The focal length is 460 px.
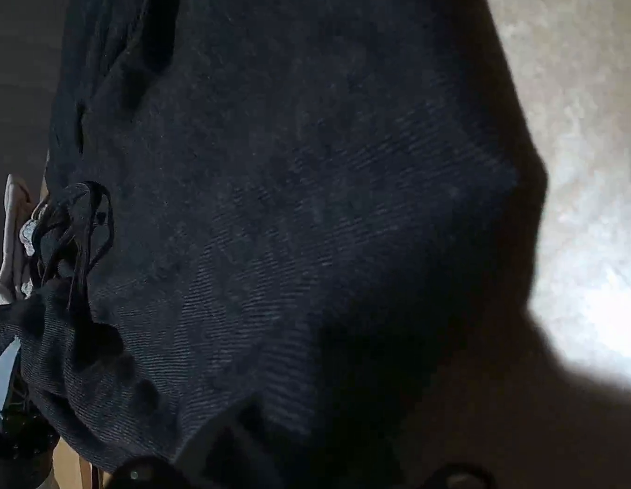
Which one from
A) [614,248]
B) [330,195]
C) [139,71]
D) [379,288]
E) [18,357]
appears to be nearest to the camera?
[614,248]

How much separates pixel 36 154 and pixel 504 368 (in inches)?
67.55

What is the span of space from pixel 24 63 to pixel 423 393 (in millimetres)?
1388

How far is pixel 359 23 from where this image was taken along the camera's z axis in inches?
4.05

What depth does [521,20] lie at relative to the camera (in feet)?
0.272

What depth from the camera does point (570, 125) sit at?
3.01 inches

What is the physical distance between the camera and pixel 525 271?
8.3cm

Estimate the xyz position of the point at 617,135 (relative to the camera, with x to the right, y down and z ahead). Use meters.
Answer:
(0.049, -0.018, 0.070)

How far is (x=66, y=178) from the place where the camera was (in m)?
0.401

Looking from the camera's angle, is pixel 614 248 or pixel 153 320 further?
pixel 153 320

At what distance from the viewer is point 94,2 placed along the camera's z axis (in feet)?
1.053

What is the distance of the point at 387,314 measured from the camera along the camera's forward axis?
0.302ft

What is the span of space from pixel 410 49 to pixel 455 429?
0.080m

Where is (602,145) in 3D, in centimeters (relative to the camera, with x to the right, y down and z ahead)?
(4.8, -1.7, 7.2)

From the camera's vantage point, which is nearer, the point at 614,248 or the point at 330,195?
the point at 614,248

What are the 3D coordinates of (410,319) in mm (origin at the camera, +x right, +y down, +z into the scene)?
(19, 15, 91)

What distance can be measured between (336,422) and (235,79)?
0.114 meters

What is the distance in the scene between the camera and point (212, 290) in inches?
6.48

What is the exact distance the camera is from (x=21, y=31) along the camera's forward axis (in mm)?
1022

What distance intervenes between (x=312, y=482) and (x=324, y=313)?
0.034 metres

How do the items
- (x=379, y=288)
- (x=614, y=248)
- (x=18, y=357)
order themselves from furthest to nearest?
(x=18, y=357) → (x=379, y=288) → (x=614, y=248)

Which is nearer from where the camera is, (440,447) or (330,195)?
(440,447)

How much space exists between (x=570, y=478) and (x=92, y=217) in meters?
0.333
